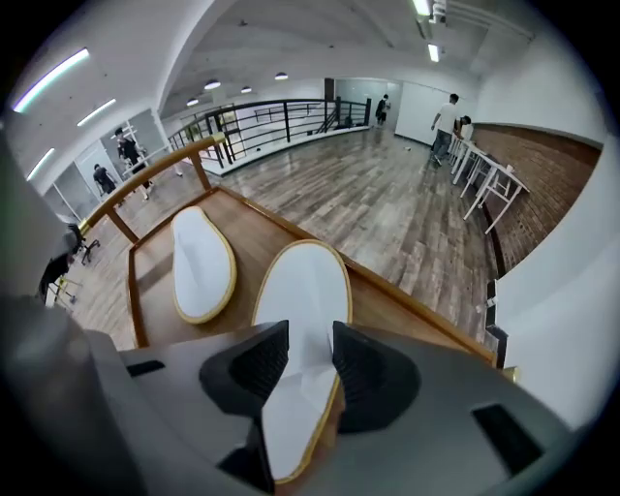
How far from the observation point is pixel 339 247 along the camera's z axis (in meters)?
1.056

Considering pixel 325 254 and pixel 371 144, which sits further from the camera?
pixel 371 144

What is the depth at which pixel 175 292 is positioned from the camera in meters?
0.159

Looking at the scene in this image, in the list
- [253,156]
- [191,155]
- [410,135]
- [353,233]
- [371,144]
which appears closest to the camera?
[191,155]

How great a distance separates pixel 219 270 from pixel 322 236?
0.992m

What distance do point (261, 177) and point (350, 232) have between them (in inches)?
59.83

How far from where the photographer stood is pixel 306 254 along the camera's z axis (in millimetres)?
157

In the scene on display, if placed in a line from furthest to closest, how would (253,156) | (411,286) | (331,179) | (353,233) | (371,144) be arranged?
(371,144) > (253,156) > (331,179) > (353,233) > (411,286)

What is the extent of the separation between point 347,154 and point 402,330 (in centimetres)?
301.9

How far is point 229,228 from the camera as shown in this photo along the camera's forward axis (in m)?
0.247

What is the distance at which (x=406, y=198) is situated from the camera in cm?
146.6

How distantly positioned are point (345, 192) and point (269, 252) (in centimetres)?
155.0

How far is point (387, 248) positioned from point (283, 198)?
3.698 ft

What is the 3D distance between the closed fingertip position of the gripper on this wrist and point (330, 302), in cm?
3.7

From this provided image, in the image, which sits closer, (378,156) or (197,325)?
(197,325)

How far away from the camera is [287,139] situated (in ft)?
8.698

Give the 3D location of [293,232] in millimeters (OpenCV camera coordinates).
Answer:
(-23, -29, 220)

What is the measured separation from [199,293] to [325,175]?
1.995 m

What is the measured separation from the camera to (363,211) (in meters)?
1.312

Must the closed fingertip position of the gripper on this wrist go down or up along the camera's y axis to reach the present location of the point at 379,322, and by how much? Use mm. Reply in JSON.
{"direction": "down", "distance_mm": 26}

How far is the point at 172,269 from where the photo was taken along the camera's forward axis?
182mm

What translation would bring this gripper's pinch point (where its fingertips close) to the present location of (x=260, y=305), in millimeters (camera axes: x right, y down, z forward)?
(-44, 4, 39)

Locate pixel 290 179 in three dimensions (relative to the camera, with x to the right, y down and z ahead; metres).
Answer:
(-0.234, -0.930, 1.768)

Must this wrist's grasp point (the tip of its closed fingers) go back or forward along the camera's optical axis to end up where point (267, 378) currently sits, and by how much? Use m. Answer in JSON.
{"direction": "back", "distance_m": 0.035}

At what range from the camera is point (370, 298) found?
163 millimetres

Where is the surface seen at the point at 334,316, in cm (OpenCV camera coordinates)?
(2.4, 5.8, 12.5)

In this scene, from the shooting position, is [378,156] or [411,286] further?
[378,156]
